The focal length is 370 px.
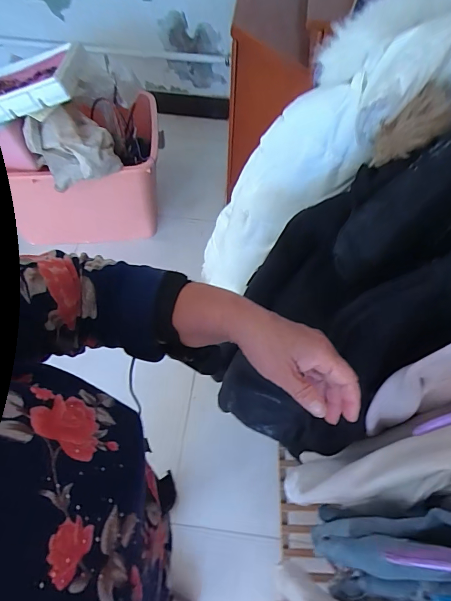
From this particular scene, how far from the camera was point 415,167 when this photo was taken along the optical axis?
0.334 meters

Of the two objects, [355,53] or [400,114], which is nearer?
[400,114]

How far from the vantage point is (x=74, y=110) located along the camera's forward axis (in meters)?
1.144

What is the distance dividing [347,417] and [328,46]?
0.406m

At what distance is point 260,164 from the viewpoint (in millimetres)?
516

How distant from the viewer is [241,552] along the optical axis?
106.0 cm

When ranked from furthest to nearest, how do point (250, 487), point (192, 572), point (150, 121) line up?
point (150, 121) > point (250, 487) > point (192, 572)

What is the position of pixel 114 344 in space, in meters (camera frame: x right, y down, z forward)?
(-0.118, 0.047, 0.394)

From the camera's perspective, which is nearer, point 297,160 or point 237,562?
point 297,160

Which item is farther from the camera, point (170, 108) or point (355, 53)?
point (170, 108)

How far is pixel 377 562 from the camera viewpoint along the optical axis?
385 millimetres

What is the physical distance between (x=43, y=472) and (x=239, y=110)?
4.666 feet

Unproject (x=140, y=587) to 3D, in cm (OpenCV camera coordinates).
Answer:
(-6.3, 21.6, 28.0)

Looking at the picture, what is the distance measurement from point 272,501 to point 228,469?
159mm

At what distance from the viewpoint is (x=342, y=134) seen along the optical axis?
43.2 centimetres

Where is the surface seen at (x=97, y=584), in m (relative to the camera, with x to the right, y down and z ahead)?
(-0.078, 0.175, 0.230)

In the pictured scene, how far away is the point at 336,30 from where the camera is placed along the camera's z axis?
0.420 m

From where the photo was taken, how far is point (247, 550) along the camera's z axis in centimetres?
105.7

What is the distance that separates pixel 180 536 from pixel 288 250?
0.974 meters

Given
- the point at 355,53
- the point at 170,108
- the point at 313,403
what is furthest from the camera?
the point at 170,108

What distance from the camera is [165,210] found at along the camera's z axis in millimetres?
1630

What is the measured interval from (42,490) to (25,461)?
0.020m

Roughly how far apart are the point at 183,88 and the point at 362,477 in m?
1.791
